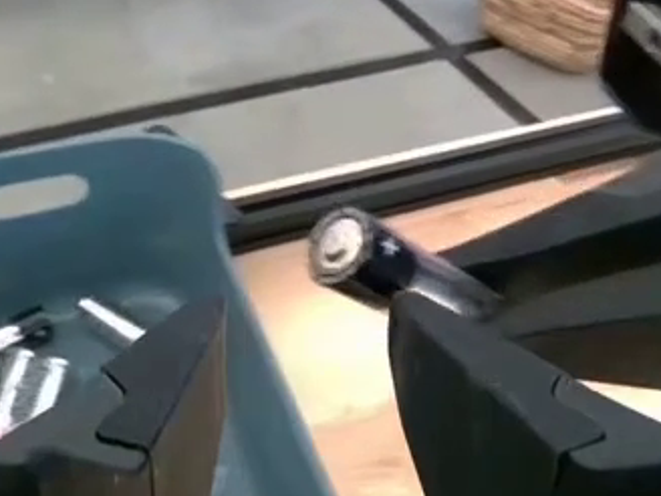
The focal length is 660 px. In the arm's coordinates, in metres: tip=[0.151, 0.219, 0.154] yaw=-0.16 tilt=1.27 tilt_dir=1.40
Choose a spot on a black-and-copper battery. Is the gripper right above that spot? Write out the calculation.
Black-and-copper battery: at (361, 259)
Where the gripper would land: (310, 325)
Gap right in the picture ≈ 0.007 m
Gap up in the picture ≈ 0.004 m
Picture right, in the arm's axes = (cos(yaw), sin(yaw)) = (cos(-0.16), sin(-0.16)) = (0.987, -0.159)
Picture up, in the arm's axes = (-sin(yaw), cos(yaw)) = (0.159, 0.987)
Move = gap right × picture right + gap up × picture up = 0.007 × (0.987, -0.159) + 0.004 × (0.159, 0.987) = (0.008, 0.003) m
Goal = tip + move = (0.151, 0.219) + (0.008, 0.003) = (0.159, 0.222) m
Distance to move = √(0.008² + 0.003²) = 0.009 m
Lined up (within 0.02 m)? 0.009 < 0.02, so yes
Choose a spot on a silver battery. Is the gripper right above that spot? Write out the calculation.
Silver battery: at (5, 337)
Where the gripper would land: (310, 325)
Gap right in the picture ≈ -0.105 m
Gap up in the picture ≈ 0.103 m
Picture right, in the arm's axes = (cos(yaw), sin(yaw)) = (cos(-0.16), sin(-0.16)) = (0.987, -0.159)
Picture up, in the arm's axes = (-sin(yaw), cos(yaw)) = (0.159, 0.987)
Move = gap right × picture right + gap up × picture up = -0.105 × (0.987, -0.159) + 0.103 × (0.159, 0.987) = (-0.087, 0.118) m
Goal = tip + move = (0.151, 0.219) + (-0.087, 0.118) = (0.064, 0.337) m
Distance to move = √((-0.087)² + 0.118²) = 0.147 m
Lined up (within 0.02 m)? 0.147 ≥ 0.02, so no
